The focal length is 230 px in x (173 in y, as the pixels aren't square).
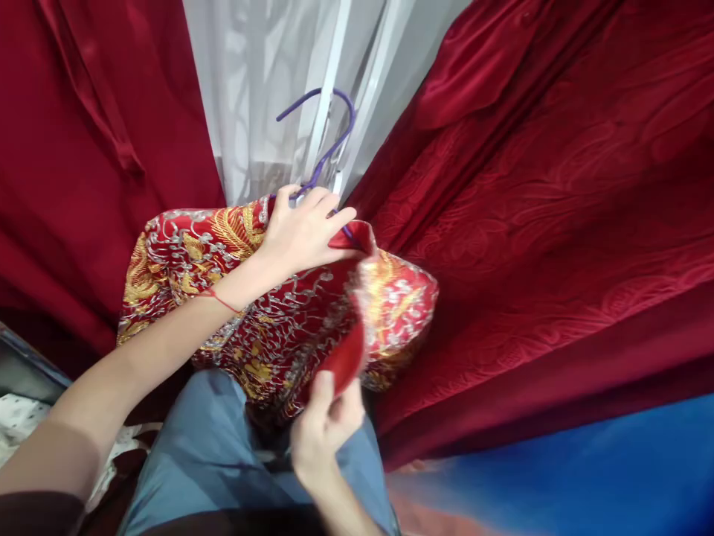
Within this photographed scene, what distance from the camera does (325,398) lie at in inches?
8.57

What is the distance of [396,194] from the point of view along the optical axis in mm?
343

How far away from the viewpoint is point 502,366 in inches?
11.81

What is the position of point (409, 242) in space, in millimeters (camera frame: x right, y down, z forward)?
(65, -47, 363)

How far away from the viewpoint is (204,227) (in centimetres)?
24.3

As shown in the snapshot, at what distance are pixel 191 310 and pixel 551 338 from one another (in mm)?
320

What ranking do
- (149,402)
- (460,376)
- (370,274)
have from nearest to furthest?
(370,274)
(460,376)
(149,402)

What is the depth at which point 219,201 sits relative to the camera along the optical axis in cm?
44.5

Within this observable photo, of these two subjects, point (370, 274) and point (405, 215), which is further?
point (405, 215)

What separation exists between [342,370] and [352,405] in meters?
0.044

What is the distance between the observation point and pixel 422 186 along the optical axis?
31.9cm

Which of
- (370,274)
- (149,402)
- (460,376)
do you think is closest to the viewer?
(370,274)

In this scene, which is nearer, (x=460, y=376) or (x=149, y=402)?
(x=460, y=376)

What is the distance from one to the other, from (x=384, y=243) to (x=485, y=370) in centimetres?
22.8

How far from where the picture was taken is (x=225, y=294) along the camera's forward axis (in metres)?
0.199

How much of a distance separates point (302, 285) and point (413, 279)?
0.134m

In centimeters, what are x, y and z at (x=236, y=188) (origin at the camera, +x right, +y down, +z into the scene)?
(-26.6, -24.3, 47.7)

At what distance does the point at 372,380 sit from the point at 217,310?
493 millimetres

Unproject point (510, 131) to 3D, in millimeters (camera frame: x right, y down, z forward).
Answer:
(127, -159, 263)

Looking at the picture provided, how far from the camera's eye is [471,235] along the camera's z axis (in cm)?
30.8

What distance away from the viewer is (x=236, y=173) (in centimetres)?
45.4

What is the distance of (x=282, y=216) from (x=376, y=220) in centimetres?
18.0
